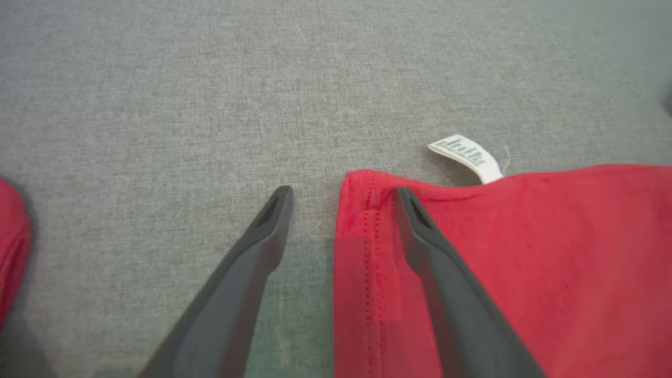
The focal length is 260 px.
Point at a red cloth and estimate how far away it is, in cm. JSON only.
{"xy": [558, 235], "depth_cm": 11.6}
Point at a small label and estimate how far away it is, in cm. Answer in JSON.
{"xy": [455, 146], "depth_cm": 12.2}
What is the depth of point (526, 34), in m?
0.170
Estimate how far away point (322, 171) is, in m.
0.116
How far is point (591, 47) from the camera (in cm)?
17.6
